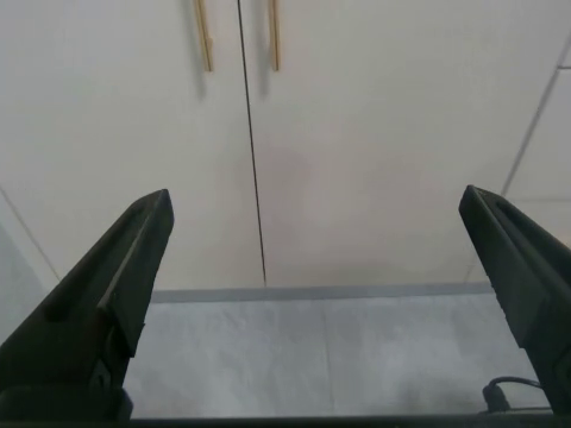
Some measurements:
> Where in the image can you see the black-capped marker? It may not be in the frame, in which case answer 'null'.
null
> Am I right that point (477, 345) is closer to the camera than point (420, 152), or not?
No
